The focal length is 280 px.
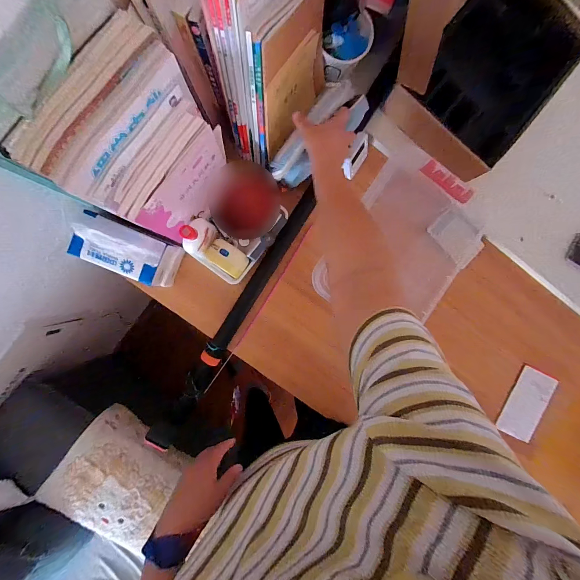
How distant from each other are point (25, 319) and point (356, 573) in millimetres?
730

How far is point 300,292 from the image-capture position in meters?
0.65

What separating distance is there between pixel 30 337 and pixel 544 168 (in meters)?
1.51

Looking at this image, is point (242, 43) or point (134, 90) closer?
point (134, 90)

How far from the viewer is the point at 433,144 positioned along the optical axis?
575 mm

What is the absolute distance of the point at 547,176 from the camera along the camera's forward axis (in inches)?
33.94

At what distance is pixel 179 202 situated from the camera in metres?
0.46

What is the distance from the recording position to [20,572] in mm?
680

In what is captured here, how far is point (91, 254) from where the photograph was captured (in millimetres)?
500

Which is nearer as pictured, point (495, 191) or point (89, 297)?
point (89, 297)

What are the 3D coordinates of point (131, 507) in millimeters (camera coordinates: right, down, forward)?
(-410, 564, 713)

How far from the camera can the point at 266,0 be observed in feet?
1.20

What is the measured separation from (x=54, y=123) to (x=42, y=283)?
1.202 ft

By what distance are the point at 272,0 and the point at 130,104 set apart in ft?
0.80

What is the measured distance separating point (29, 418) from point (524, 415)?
1.30 metres

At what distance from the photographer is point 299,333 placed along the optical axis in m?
0.65

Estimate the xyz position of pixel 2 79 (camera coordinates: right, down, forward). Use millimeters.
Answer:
(-292, -214, 280)

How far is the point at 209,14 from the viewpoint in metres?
0.34

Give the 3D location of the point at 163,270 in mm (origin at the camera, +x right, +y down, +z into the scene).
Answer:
(-249, -38, 542)

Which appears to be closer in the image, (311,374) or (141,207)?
(141,207)

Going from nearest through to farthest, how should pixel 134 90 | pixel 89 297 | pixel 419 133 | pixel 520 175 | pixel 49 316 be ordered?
pixel 134 90 < pixel 419 133 < pixel 49 316 < pixel 89 297 < pixel 520 175

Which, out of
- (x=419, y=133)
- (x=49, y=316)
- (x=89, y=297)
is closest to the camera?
(x=419, y=133)

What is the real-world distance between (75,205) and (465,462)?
0.63m
